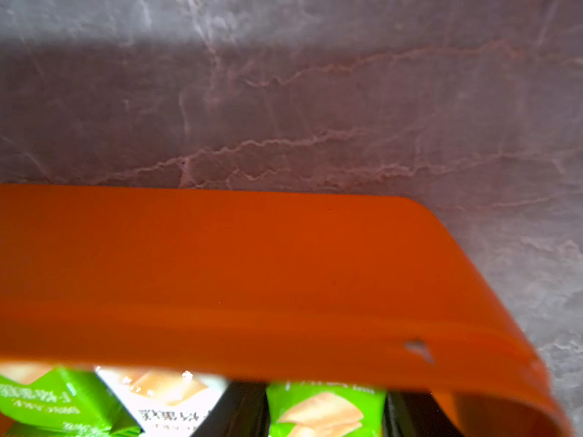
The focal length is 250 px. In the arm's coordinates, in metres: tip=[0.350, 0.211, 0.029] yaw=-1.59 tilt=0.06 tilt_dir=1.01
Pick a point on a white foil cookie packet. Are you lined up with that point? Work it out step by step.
White foil cookie packet: at (168, 399)
Going straight down, the gripper lands at: (326, 313)
Error right in the image ≈ -0.053 m
Error up in the image ≈ -0.006 m
Image right, in the arm's axes = (cos(yaw), sin(yaw)) = (cos(-1.59), sin(-1.59)) = (-0.019, -1.000)
Image up, in the arm's axes = (-sin(yaw), cos(yaw)) = (1.000, -0.019)
Move = error right · image right + error up · image up = -0.053 · (-0.019, -1.000) + (-0.006) · (1.000, -0.019) = (-0.005, 0.053) m
New position = tip + move = (0.350, 0.211) + (-0.005, 0.053) = (0.345, 0.264) m
Length of the move = √((-0.005)² + 0.053²) = 0.053 m
Lined up (within 0.02 m)? 0.053 ≥ 0.02, so no
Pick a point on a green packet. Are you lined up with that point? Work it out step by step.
Green packet: at (58, 399)
Going straight down, the gripper lands at: (326, 313)
Error right in the image ≈ -0.097 m
Error up in the image ≈ -0.011 m
Image right, in the arm's axes = (cos(yaw), sin(yaw)) = (cos(-1.59), sin(-1.59)) = (-0.019, -1.000)
Image up, in the arm's axes = (-sin(yaw), cos(yaw)) = (1.000, -0.019)
Move = error right · image right + error up · image up = -0.097 · (-0.019, -1.000) + (-0.011) · (1.000, -0.019) = (-0.009, 0.097) m
New position = tip + move = (0.350, 0.211) + (-0.009, 0.097) = (0.341, 0.308) m
Length of the move = √((-0.009)² + 0.097²) = 0.097 m
Lined up (within 0.02 m)? 0.097 ≥ 0.02, so no
